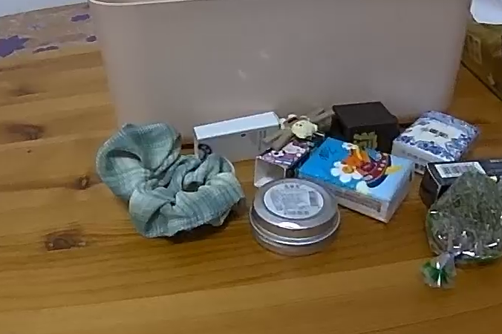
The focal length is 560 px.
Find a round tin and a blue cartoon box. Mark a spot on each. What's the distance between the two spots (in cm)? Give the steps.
Round tin: pixel (293, 214), depth ≈ 31.4 cm
Blue cartoon box: pixel (367, 180), depth ≈ 33.4 cm
Difference in the image plane ≈ 5.4 cm
Depth difference = 33.4 − 31.4 = 2.0 cm
Distance = √(difference in the image plane² + depth difference²) = √(5.4² + 2.0²) = 5.8 cm
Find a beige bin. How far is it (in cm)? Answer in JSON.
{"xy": [207, 33], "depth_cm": 34.9}
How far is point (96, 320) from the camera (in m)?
0.285
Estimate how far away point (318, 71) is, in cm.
37.5
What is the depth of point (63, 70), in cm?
56.4
